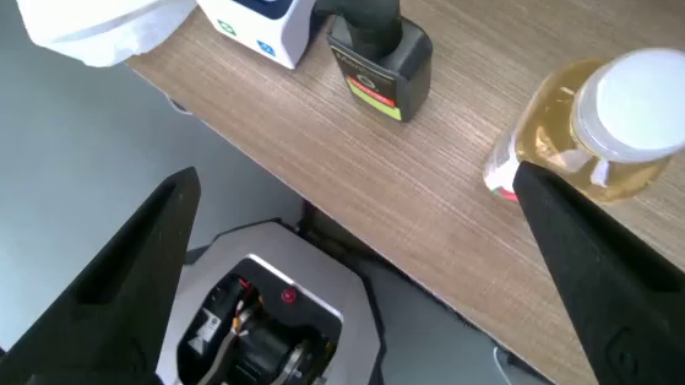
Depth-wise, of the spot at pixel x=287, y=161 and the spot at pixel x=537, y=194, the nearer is the spot at pixel x=537, y=194.
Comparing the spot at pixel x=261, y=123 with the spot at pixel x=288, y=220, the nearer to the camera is the spot at pixel x=261, y=123.
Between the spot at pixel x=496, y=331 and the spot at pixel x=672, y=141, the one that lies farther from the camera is the spot at pixel x=496, y=331.
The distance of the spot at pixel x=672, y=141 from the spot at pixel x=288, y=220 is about 1002mm.
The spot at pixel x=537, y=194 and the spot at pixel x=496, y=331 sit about 249mm from each other.
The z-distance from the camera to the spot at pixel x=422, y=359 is 1037mm.
